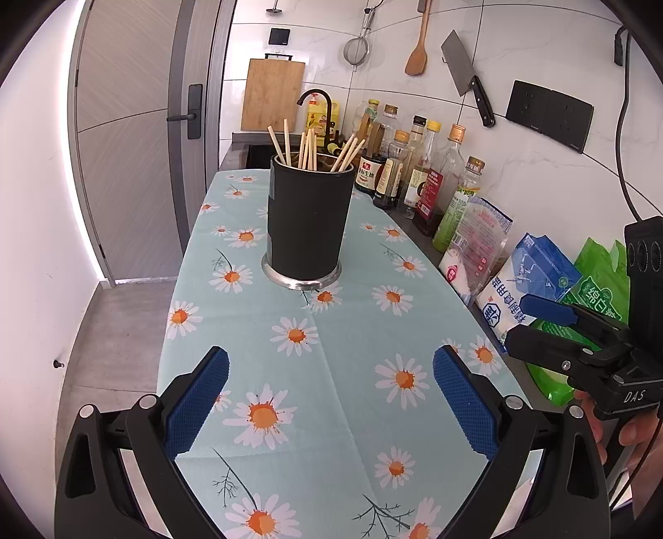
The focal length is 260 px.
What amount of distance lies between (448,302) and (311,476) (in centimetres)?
31.7

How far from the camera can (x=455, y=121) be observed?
0.461m

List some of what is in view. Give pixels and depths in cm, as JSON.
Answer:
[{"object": "chopsticks", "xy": [308, 147], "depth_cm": 32.2}, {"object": "bottles", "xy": [419, 178], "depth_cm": 53.1}, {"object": "black holder", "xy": [306, 219], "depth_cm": 29.1}, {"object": "daisy cloth", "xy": [343, 373], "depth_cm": 26.1}]

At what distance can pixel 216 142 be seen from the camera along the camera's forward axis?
102.2 centimetres

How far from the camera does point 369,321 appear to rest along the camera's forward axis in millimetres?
324

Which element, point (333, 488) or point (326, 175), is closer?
point (333, 488)

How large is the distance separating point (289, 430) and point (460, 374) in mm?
180

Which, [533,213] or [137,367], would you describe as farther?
[137,367]

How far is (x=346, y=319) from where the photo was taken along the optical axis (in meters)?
0.320

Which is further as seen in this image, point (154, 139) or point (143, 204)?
point (143, 204)

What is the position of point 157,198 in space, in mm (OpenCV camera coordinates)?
(-952, -428, 1100)

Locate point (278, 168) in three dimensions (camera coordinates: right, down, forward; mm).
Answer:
(-61, -122, 267)

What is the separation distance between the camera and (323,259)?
1.120 feet

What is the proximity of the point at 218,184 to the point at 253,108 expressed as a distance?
627 mm

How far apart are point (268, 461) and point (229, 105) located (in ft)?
4.199

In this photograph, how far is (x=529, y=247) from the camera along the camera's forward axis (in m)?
0.300

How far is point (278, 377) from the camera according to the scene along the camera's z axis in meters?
0.244

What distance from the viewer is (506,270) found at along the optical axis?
1.068ft
